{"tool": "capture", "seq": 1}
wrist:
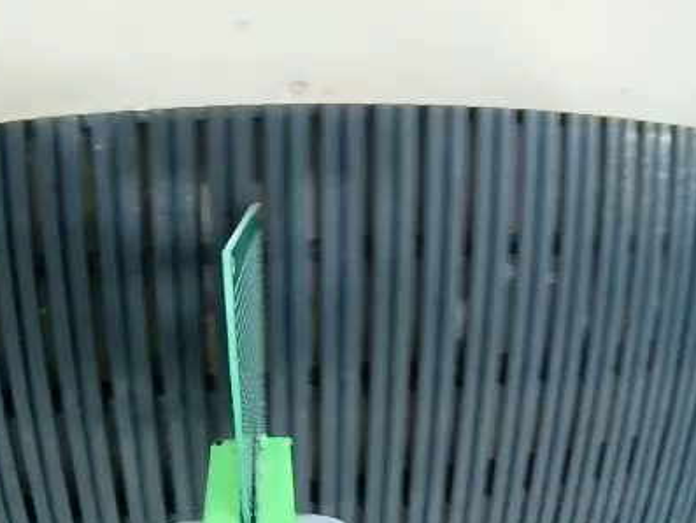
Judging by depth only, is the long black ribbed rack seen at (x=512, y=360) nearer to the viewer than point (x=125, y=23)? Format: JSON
{"value": false}
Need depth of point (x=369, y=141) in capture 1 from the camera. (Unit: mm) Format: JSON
{"value_mm": 184}
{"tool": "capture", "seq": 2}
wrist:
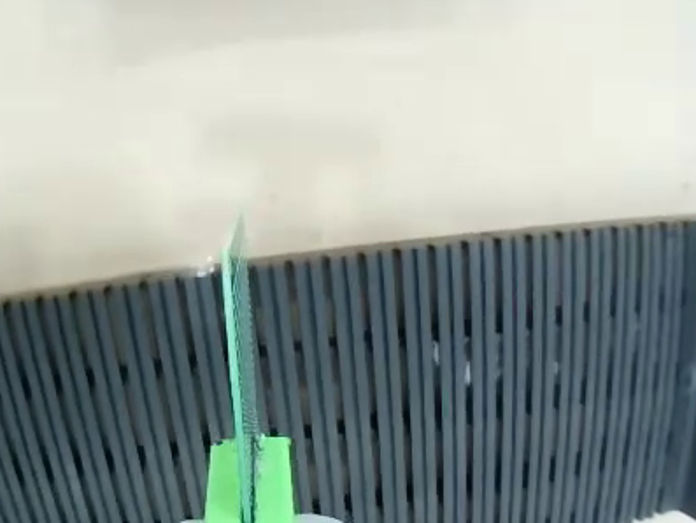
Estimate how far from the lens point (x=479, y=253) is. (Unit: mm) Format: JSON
{"value_mm": 288}
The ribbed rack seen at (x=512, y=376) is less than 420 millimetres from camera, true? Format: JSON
{"value": true}
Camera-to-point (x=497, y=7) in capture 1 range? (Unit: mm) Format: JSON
{"value_mm": 204}
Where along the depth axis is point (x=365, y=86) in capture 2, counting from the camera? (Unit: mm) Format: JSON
{"value_mm": 287}
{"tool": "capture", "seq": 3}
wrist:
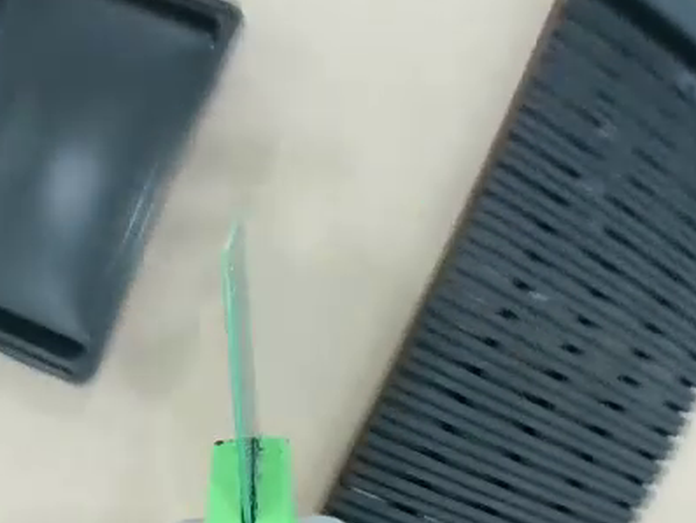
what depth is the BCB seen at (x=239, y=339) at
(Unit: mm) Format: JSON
{"value_mm": 310}
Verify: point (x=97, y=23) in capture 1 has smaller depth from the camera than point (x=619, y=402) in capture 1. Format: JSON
{"value": true}
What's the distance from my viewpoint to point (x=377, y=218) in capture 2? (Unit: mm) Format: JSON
{"value_mm": 299}
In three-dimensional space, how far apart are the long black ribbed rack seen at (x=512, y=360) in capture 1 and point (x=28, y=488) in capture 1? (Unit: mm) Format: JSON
{"value_mm": 168}
